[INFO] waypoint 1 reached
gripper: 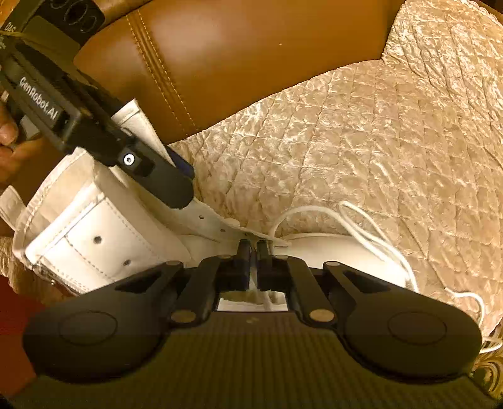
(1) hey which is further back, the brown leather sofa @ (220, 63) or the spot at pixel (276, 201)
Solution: the brown leather sofa @ (220, 63)
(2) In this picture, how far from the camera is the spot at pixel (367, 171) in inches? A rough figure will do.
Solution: 11 inches
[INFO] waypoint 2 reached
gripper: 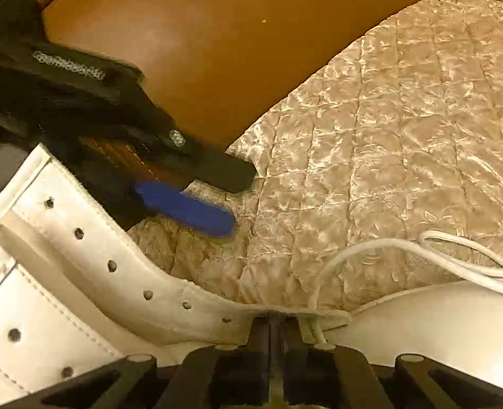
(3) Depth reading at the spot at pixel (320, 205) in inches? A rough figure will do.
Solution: 13 inches
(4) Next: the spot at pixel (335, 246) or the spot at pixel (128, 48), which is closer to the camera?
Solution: the spot at pixel (335, 246)
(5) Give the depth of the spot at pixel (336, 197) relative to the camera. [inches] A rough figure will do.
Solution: 13 inches
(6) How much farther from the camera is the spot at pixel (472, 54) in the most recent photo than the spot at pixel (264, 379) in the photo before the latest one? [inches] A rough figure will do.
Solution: 12 inches
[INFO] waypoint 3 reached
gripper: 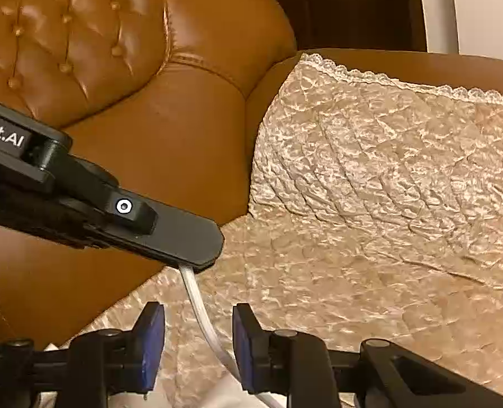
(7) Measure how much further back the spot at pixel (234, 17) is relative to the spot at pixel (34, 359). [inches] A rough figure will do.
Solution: 28 inches
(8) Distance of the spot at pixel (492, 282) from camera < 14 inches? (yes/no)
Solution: no
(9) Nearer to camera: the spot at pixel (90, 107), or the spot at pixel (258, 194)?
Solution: the spot at pixel (90, 107)
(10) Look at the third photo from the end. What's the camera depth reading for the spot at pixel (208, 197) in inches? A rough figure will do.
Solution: 13 inches
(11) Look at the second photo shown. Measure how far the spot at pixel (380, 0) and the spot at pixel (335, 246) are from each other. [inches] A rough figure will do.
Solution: 14 inches
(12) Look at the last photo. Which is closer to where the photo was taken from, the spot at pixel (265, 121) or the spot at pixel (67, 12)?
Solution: the spot at pixel (67, 12)
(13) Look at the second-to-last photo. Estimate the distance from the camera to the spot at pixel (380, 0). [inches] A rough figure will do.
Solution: 18 inches
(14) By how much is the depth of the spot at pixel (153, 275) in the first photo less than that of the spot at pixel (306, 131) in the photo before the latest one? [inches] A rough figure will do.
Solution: 12 inches
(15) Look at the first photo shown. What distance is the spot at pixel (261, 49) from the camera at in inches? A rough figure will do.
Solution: 14 inches
